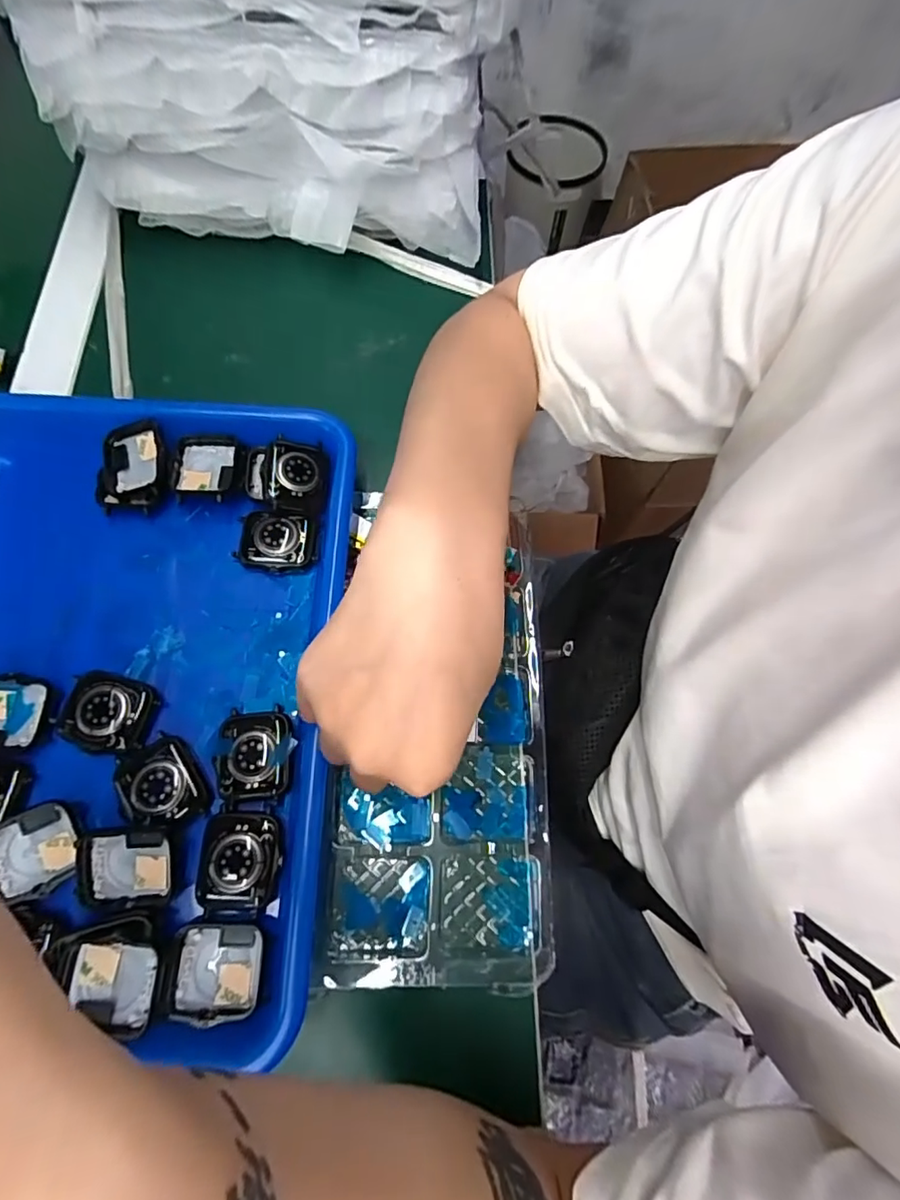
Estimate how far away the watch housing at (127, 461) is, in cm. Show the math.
Opposite edges: (144, 421), (144, 511)
True size: about 5.2 cm
Size in the image = 511 - 421 = 90 px
Focal length: about 540 px
Depth = focal length * true size / size in the image = 540 * 5.2 / 90 = 31.2 cm
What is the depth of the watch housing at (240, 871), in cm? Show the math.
Opposite edges: (240, 812), (241, 916)
True size: about 4.9 cm
Size in the image = sqrt((241 - 240)^2 + (916 - 812)^2) = 104 px
Depth = focal length * true size / size in the image = 540 * 4.9 / 104 = 25.4 cm
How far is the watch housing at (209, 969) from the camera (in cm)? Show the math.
Opposite edges: (212, 923), (212, 1026)
True size: about 4.6 cm
Size in the image = 1026 - 923 = 103 px
Depth = focal length * true size / size in the image = 540 * 4.6 / 103 = 24.1 cm
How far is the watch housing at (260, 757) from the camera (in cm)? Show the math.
Opposite edges: (255, 712), (255, 801)
True size: about 4.5 cm
Size in the image = 801 - 712 = 89 px
Depth = focal length * true size / size in the image = 540 * 4.5 / 89 = 27.3 cm
